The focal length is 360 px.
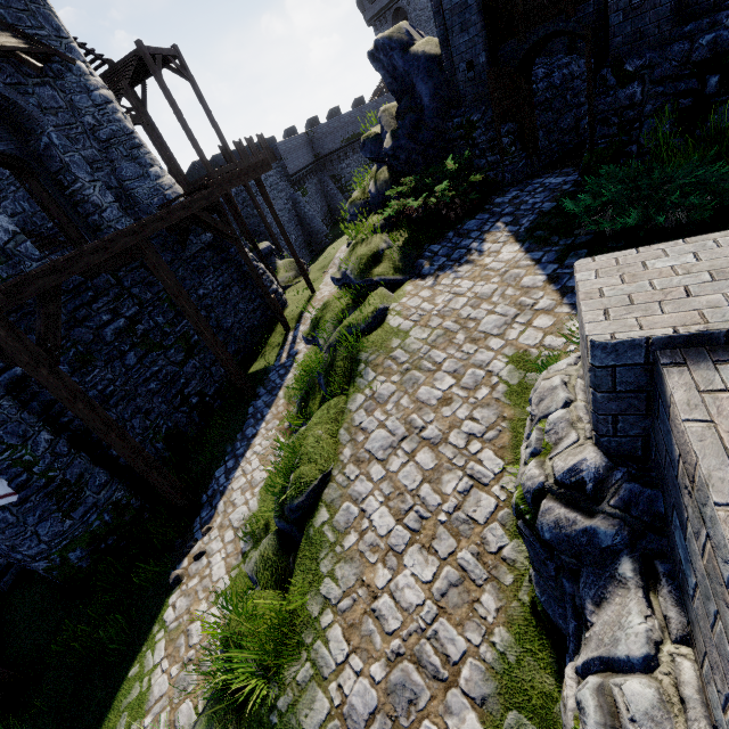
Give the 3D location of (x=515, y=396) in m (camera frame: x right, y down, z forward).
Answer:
(2.15, 0.46, 5.18)

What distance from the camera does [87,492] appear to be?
8.23 meters

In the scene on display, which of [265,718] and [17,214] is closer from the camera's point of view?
[265,718]

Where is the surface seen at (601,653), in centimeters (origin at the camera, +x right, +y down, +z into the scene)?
(129, 156, 197)

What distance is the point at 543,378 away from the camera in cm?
322

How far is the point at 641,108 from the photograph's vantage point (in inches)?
272

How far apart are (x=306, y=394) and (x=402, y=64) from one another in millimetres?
10190

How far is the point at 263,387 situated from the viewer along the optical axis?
12.3m

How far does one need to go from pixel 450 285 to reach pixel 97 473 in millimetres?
9190

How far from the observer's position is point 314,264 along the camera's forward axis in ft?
80.8

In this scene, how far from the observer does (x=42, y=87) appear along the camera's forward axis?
34.6 ft

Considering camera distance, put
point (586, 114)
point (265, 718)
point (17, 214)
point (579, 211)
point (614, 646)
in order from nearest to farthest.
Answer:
point (614, 646), point (265, 718), point (579, 211), point (586, 114), point (17, 214)

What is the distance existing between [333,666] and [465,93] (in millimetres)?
12482

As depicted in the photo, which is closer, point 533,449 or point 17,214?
point 533,449

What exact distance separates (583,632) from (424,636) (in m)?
2.09

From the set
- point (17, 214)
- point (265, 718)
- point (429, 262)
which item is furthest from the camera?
point (17, 214)

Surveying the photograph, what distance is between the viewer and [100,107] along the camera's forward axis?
11969 millimetres

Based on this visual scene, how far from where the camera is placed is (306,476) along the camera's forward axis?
5684 mm

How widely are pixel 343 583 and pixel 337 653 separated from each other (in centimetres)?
68

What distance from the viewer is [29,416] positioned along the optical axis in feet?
26.0

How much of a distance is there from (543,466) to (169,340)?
12.1 m

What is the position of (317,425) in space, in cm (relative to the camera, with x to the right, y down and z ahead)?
(-86, 111, 662)
